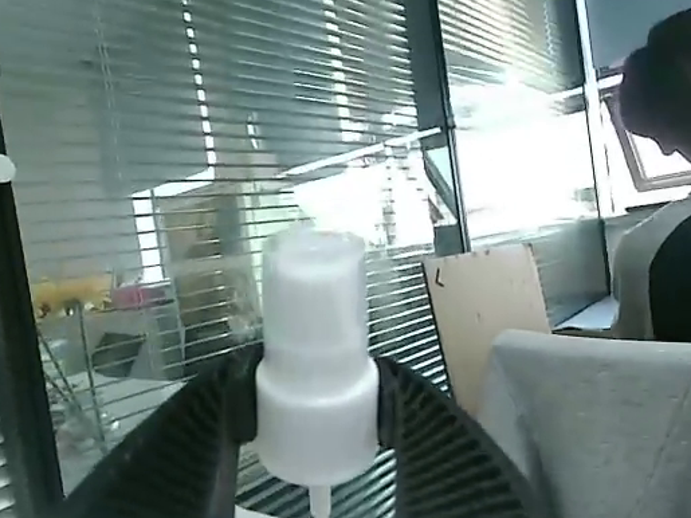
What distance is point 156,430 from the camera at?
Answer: It's about 102 millimetres away.
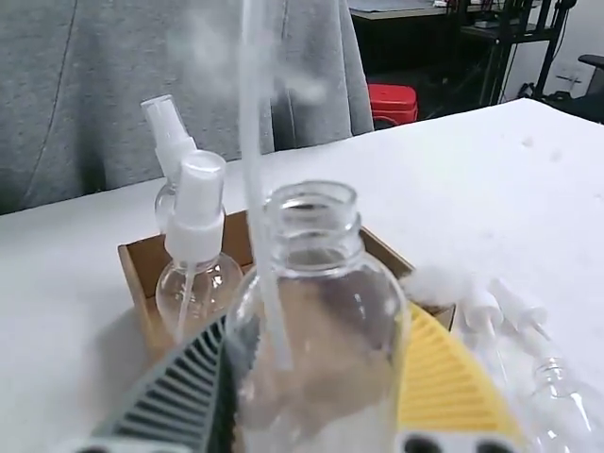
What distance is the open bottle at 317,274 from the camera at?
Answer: It's about 92 millimetres away.
